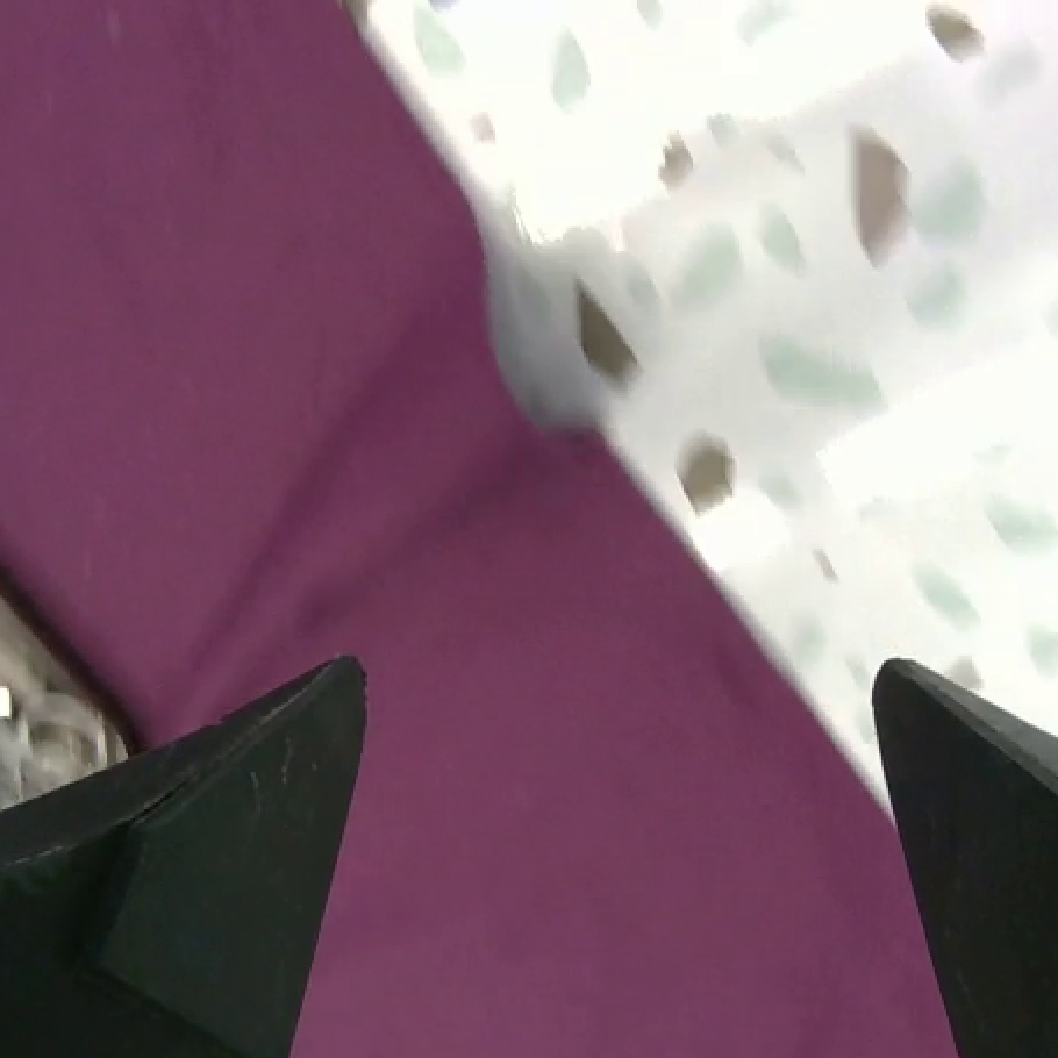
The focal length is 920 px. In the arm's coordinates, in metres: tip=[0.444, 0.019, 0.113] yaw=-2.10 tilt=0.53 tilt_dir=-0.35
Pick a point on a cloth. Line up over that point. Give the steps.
Cloth: pixel (177, 331)
Going straight down, the gripper lands at: (663, 500)
Gap right in the picture ≈ -0.129 m
Gap up in the picture ≈ 0.044 m
Picture right, in the arm's axes = (cos(yaw), sin(yaw)) = (cos(-2.10), sin(-2.10)) = (-0.505, -0.863)
Picture up, in the arm's axes = (-sin(yaw), cos(yaw)) = (0.863, -0.505)
Move = gap right × picture right + gap up × picture up = -0.129 × (-0.505, -0.863) + 0.044 × (0.863, -0.505) = (0.103, 0.089) m
New position = tip + move = (0.444, 0.019) + (0.103, 0.089) = (0.547, 0.108) m
Distance to move = √(0.103² + 0.089²) = 0.136 m
Already lined up (within 0.02 m)? 0.136 ≥ 0.02, so no
